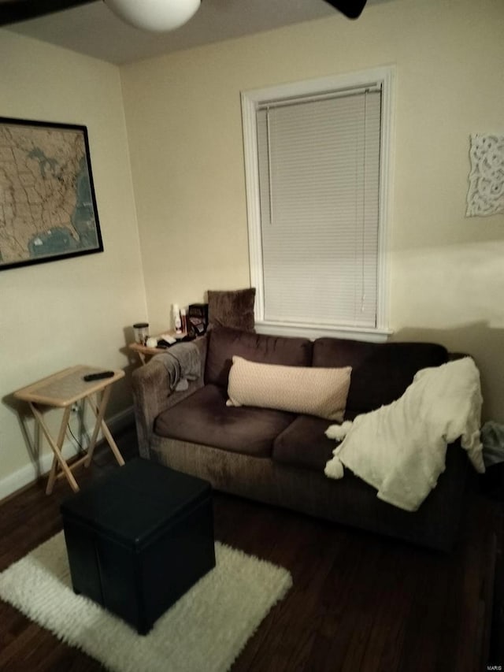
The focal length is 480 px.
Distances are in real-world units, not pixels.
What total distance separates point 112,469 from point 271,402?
1146 millimetres

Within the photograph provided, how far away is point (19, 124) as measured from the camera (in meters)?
2.64

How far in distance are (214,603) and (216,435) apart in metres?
0.82

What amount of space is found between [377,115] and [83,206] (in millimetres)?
1875

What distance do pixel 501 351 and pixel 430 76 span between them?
149cm

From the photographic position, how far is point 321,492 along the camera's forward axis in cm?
227

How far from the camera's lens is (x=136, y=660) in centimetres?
171

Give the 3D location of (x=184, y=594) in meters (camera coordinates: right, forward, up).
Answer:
(-0.28, 1.97, -1.06)

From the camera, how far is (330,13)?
256 cm

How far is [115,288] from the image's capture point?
3.43m

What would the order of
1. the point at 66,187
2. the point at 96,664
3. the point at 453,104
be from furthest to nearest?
the point at 66,187 → the point at 453,104 → the point at 96,664

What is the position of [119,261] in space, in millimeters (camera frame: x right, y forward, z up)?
(-957, 3449, 534)

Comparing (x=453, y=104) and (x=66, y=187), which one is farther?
(x=66, y=187)

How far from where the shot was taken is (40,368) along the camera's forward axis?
2.91 meters

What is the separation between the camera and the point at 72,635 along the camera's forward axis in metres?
1.83

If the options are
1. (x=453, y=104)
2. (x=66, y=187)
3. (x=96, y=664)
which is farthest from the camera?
(x=66, y=187)

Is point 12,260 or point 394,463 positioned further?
point 12,260

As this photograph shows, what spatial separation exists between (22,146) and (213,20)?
49.3 inches

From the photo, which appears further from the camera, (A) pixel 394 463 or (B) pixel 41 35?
(B) pixel 41 35

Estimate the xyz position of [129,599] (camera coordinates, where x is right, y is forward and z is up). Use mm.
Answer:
(-456, 1781, -982)

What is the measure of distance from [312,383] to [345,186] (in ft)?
3.86

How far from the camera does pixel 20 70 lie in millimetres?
2646

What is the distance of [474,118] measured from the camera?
2.42 metres
